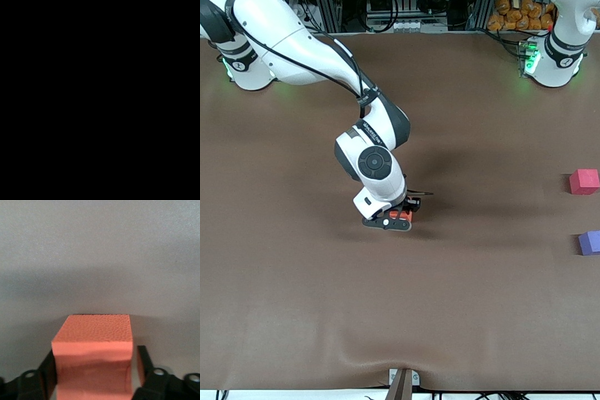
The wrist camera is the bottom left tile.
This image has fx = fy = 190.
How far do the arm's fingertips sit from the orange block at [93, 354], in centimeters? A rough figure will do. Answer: The separation between the fingertips and the orange block at [93, 354] measures 4 centimeters.
